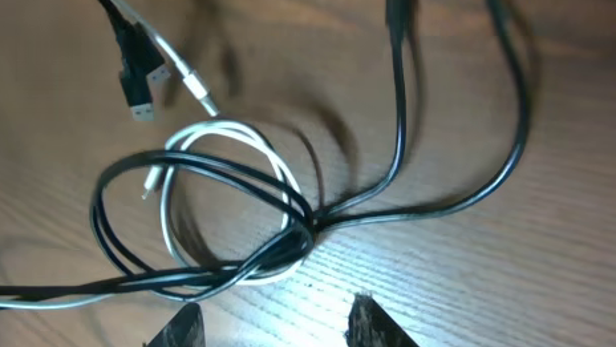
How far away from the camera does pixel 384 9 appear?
21.9 centimetres

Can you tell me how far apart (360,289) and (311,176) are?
66mm

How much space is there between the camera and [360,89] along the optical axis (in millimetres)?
225

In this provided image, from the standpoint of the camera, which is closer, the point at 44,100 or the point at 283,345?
the point at 283,345

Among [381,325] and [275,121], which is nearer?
[381,325]

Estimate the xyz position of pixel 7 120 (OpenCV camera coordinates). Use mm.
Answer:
(-243, -43, 326)

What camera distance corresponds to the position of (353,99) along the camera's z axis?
0.743 feet

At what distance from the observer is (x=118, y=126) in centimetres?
28.4

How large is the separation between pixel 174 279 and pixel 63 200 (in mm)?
125

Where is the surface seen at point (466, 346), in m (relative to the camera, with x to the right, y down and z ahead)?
(0.076, 0.084, 0.214)

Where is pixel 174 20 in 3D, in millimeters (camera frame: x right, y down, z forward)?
(-83, -95, 263)

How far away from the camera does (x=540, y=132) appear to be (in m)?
0.198

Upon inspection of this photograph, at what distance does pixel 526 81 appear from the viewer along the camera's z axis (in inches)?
7.85

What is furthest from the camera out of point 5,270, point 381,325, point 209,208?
point 5,270

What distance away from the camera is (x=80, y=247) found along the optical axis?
0.305 metres

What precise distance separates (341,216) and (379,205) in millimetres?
21

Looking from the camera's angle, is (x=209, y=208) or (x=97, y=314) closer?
(x=209, y=208)

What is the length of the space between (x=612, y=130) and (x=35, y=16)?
36.4 centimetres

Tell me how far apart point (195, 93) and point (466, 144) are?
0.152 meters

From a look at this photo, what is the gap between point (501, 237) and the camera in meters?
0.206

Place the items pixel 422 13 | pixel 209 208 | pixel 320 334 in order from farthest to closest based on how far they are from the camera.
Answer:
pixel 209 208 → pixel 320 334 → pixel 422 13

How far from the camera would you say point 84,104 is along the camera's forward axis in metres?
0.294

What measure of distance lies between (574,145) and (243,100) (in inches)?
6.41
